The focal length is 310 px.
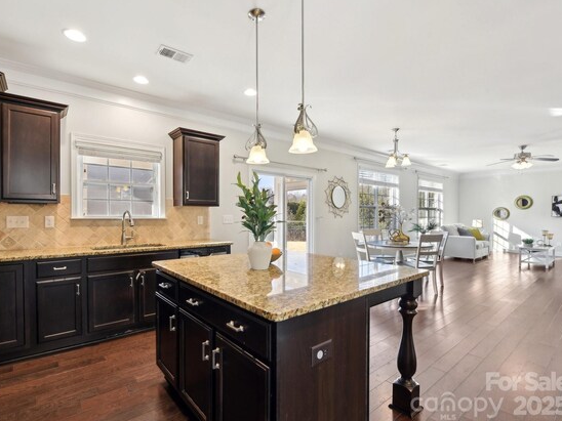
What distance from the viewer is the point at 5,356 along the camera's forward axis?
2441mm

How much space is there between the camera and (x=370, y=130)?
5.47 m

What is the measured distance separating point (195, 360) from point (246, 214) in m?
0.87

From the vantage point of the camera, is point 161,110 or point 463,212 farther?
point 463,212

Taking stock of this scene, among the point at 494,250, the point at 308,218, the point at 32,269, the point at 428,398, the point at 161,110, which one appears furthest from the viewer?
the point at 494,250

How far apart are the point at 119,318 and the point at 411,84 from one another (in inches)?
156

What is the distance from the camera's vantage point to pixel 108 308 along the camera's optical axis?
289 centimetres

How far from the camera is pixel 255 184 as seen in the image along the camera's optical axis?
5.90 ft

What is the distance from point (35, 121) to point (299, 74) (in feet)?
8.50

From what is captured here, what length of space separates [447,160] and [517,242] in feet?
13.2

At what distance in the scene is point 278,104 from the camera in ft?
13.6

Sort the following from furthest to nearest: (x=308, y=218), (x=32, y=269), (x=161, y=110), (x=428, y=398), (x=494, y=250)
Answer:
1. (x=494, y=250)
2. (x=308, y=218)
3. (x=161, y=110)
4. (x=32, y=269)
5. (x=428, y=398)

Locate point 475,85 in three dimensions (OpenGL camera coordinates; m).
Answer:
(2.16, 1.39, -3.59)

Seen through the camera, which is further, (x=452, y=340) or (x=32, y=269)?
(x=452, y=340)

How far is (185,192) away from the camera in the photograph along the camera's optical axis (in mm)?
3756

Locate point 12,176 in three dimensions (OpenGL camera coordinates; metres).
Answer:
(-2.42, 0.30, -2.65)

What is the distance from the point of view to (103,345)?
2826mm

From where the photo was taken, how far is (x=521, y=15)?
2.34m

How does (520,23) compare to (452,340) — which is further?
(452,340)

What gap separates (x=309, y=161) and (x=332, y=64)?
9.27 ft

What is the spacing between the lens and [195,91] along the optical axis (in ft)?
12.0

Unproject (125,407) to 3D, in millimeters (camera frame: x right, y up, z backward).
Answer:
(-1010, -1278, -1935)

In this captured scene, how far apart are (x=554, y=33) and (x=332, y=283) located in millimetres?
2735
